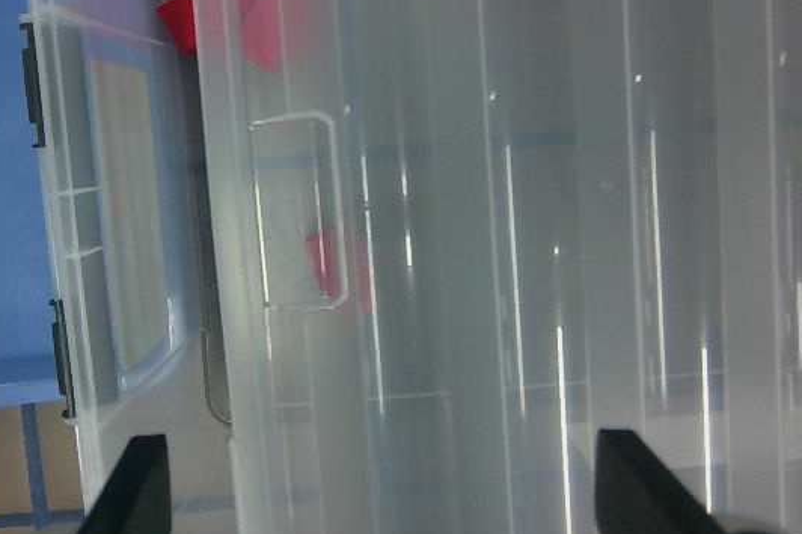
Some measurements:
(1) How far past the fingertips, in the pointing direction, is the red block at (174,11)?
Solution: 0.283 metres
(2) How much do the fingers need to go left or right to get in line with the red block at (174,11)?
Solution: Left: 0.106 metres
